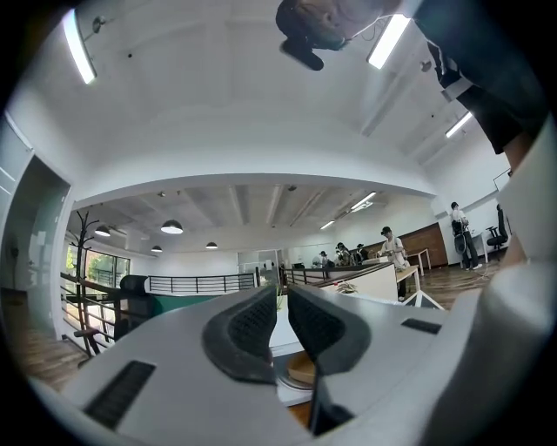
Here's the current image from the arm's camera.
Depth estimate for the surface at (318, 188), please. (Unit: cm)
413.5cm

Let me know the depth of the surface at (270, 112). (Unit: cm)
174.6cm

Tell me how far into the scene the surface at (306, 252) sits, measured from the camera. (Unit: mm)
5851mm

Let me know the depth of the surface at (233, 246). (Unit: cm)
555.5cm

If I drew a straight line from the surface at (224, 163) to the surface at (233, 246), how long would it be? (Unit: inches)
189.4in

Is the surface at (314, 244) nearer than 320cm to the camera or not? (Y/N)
N

